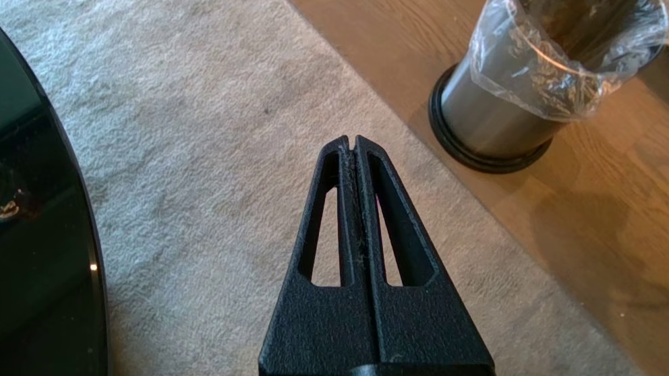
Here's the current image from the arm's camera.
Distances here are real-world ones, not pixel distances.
[INFO] Distance (the point at (616, 32), the point at (550, 69)): 6 inches.
[INFO] lens-to-point at (564, 266) distance: 30 inches.
[INFO] closest between the point at (550, 69) and the point at (137, 220): The point at (550, 69).
